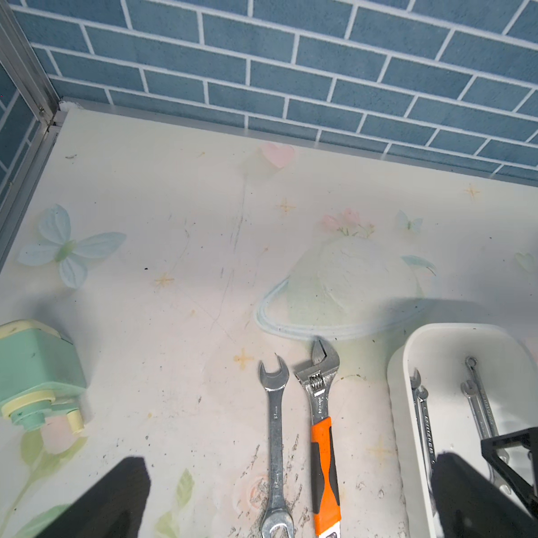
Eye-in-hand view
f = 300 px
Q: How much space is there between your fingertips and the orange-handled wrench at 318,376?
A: The gap is 266mm.
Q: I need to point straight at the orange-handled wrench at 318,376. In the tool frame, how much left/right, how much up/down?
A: The gripper should go 34mm right and 160mm down.
